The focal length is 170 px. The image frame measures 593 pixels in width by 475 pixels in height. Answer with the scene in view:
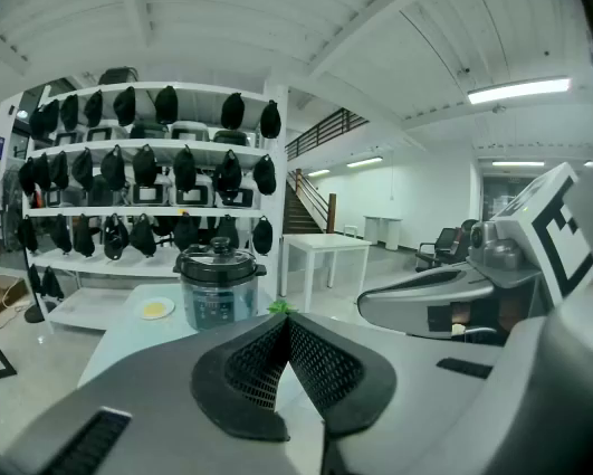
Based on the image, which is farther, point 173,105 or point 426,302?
point 173,105

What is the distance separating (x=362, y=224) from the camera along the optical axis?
15.723 ft

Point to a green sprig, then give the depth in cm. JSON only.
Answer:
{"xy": [280, 305], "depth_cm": 55.2}

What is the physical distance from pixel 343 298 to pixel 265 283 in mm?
1347

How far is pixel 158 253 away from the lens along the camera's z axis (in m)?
1.154

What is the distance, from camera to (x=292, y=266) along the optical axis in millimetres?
2133

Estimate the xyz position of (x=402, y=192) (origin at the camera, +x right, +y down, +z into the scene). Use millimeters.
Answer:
(2648, -1087, 3781)

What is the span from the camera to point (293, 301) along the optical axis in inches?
76.82

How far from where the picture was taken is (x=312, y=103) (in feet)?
12.189

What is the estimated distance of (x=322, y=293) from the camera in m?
2.275

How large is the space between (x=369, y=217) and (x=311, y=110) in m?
3.417

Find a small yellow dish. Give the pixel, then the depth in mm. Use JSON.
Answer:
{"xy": [156, 307], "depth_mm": 511}

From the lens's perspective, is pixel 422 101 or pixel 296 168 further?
pixel 296 168

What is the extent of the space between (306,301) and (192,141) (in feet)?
5.144

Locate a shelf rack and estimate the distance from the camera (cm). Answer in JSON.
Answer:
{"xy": [153, 211], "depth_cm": 82.3}

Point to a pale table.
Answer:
(114, 338)

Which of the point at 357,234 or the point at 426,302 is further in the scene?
the point at 357,234

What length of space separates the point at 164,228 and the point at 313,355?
124.68 inches

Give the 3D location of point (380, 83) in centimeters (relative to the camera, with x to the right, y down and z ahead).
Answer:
(118.2, -208.4, 168.9)

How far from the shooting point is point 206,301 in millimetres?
409

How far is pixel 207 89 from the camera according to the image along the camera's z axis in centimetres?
81.0

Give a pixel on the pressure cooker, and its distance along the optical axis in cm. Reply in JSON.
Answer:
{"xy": [220, 287], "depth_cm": 41.8}
